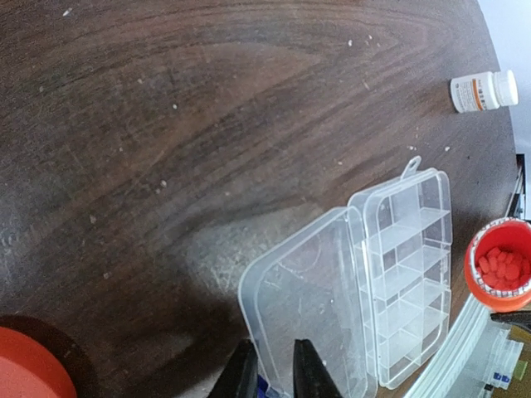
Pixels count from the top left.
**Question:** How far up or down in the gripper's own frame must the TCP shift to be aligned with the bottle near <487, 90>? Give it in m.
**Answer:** Move 0.104 meters up.

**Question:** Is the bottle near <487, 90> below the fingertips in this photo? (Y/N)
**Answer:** N.

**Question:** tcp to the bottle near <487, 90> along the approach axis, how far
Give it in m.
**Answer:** Approximately 0.131 meters.

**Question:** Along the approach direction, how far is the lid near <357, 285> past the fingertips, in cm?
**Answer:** 4.0 centimeters in the pointing direction.

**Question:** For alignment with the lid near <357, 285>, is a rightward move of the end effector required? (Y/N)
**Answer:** Y

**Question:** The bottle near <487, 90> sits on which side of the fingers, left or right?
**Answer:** That's right.

